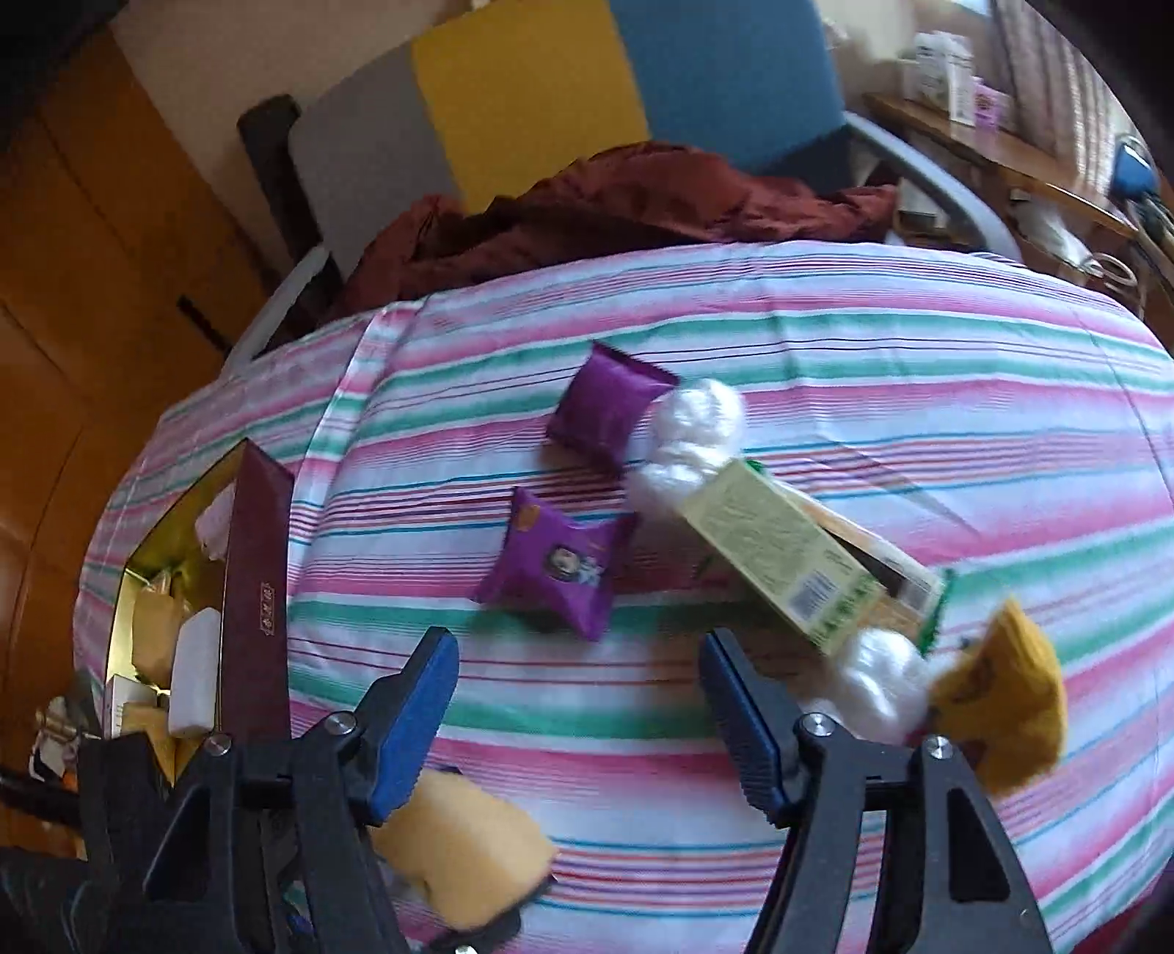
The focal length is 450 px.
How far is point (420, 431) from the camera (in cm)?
28.8
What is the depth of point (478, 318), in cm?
33.7
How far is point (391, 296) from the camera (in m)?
0.485
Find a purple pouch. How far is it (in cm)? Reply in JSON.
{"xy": [552, 561], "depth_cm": 18.6}
